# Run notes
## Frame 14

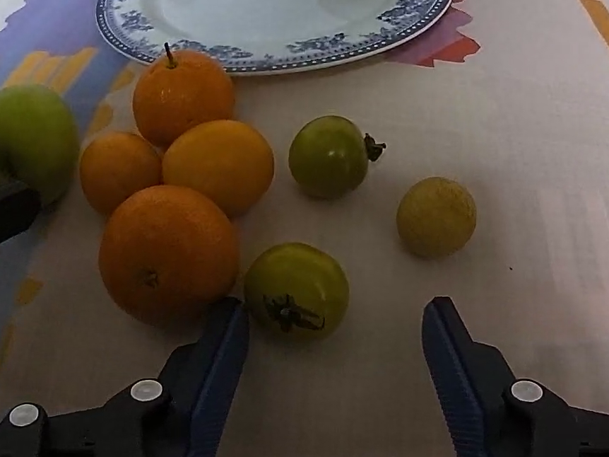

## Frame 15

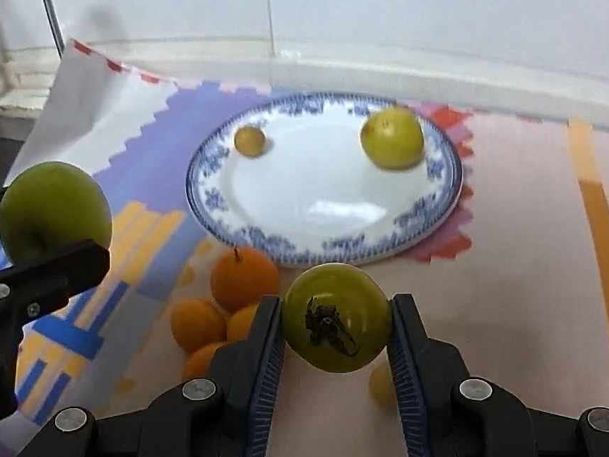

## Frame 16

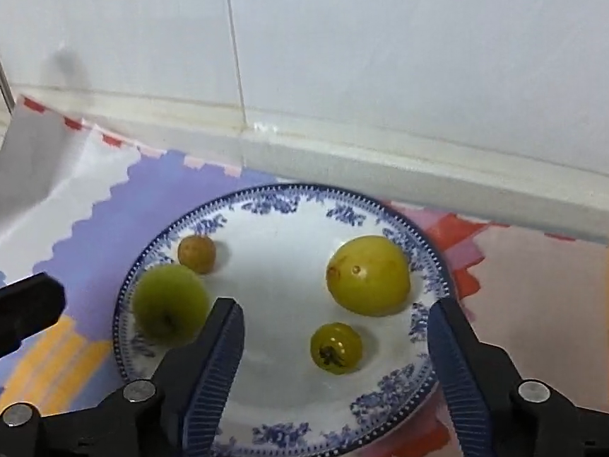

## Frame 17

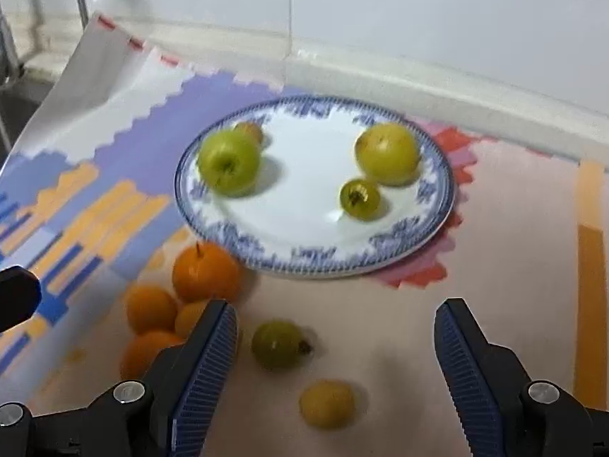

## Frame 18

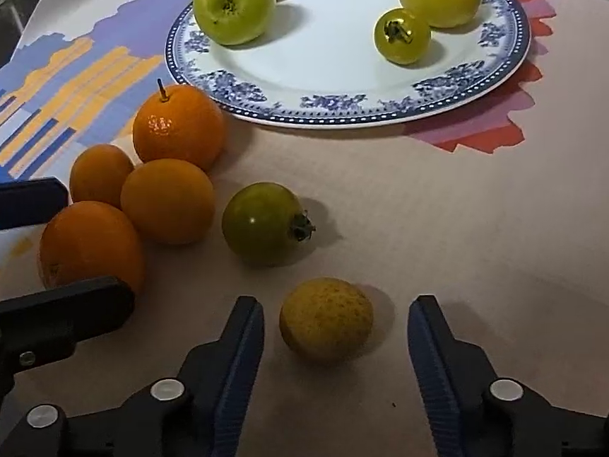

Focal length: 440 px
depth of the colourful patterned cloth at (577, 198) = 162 mm
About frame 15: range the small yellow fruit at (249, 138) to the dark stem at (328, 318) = 279 mm
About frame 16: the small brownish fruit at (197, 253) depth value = 284 mm
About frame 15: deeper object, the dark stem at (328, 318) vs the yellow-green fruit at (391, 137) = The yellow-green fruit
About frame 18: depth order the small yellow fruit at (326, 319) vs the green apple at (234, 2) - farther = The green apple
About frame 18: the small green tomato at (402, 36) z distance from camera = 203 mm
